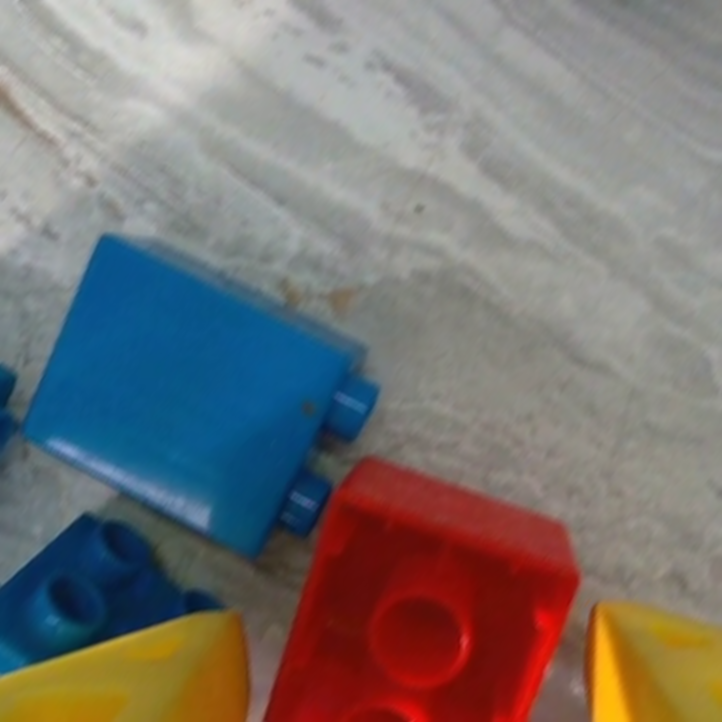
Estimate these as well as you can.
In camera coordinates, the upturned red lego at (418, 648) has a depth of 9.1 centimetres.
